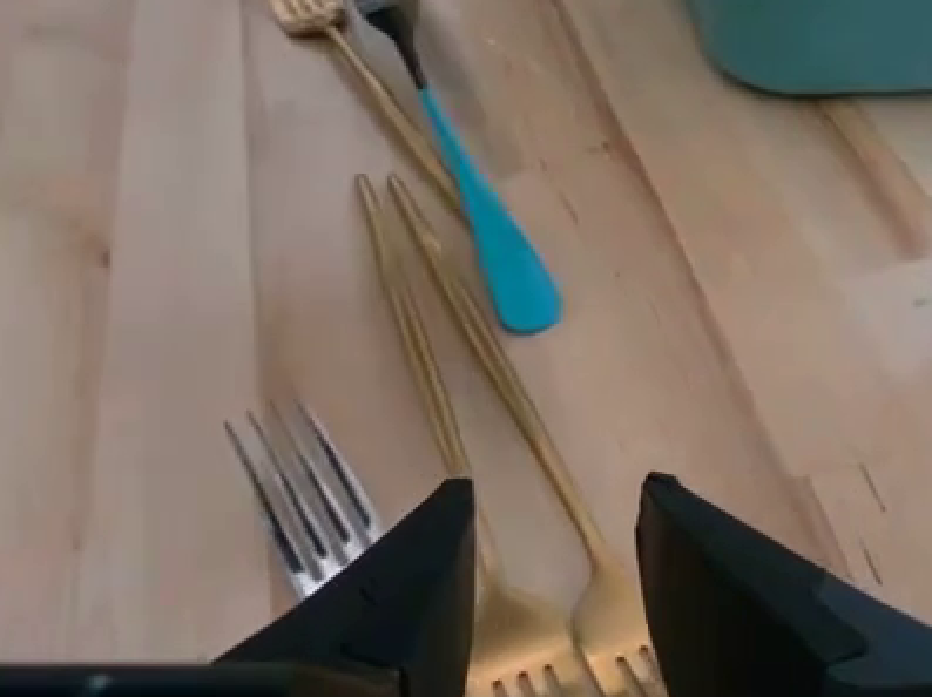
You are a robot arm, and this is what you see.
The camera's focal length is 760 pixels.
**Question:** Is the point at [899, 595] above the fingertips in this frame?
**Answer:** No.

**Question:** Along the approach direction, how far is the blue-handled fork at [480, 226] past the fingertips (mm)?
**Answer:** Looks like 155 millimeters.

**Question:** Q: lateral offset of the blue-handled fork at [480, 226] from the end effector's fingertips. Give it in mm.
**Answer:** 15 millimeters left, approximately.

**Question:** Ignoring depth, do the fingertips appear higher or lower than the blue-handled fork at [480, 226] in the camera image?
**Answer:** In the camera image, the fingertips appear lower than the blue-handled fork at [480, 226].

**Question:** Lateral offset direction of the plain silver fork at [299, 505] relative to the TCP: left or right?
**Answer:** Left, no doubt.

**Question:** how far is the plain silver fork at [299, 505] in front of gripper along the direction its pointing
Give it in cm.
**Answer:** 7.9 centimeters or so.

